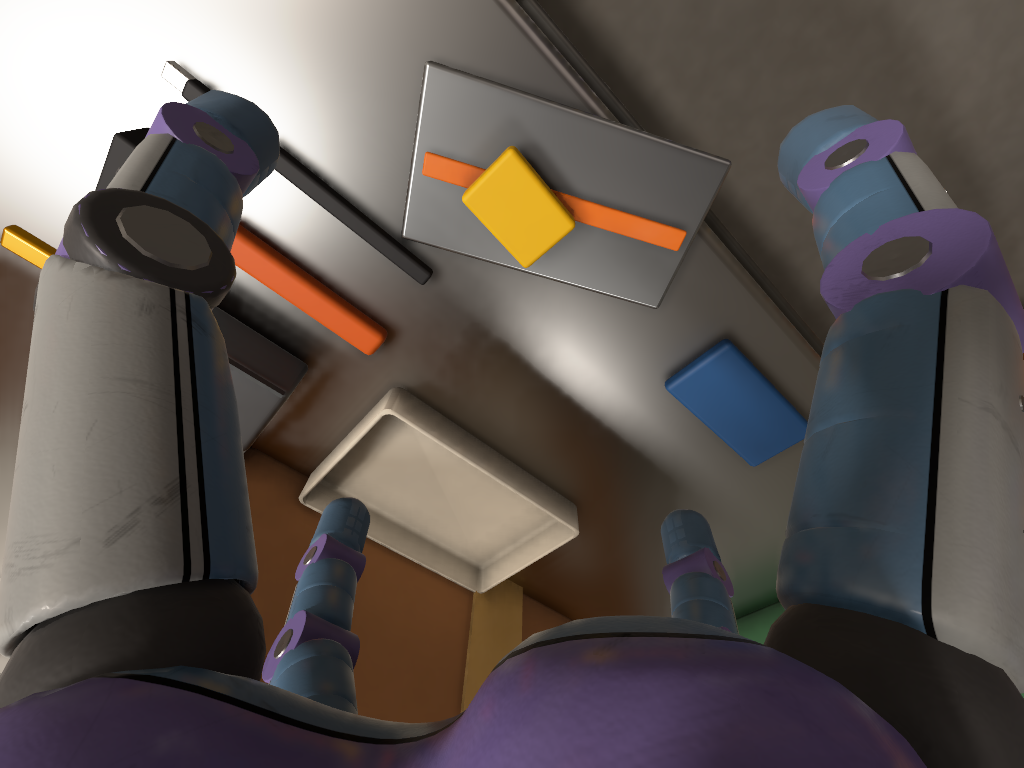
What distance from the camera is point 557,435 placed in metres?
0.48

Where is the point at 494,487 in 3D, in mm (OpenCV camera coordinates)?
(-20, 118, 529)

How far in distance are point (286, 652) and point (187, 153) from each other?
0.14 meters

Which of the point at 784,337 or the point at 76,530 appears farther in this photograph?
the point at 784,337

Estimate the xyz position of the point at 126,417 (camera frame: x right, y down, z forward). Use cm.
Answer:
(-4.6, 0.4, 5.5)

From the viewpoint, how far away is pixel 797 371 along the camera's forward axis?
0.43 meters

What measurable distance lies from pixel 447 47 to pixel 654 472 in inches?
16.87

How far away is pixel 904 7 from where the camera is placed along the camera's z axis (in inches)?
36.39

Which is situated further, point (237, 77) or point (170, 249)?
point (237, 77)

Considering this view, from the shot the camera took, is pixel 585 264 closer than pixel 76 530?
No

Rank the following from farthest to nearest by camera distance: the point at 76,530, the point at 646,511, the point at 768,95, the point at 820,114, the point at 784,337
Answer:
the point at 768,95
the point at 646,511
the point at 784,337
the point at 820,114
the point at 76,530

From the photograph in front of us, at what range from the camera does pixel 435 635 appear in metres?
0.52

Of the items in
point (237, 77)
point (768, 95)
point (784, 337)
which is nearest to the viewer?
point (237, 77)

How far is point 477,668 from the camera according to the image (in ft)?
1.72

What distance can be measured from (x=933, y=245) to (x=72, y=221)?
12.5cm

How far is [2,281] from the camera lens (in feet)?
1.33

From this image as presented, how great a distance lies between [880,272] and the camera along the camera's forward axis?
0.07 m

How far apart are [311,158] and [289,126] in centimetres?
2.3

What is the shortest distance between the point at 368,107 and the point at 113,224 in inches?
11.94

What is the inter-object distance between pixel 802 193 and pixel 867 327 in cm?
5.3

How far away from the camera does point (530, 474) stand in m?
0.52

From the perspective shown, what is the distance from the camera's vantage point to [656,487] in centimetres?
52.5

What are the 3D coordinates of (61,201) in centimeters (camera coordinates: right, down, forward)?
(-35.3, -14.3, 36.3)
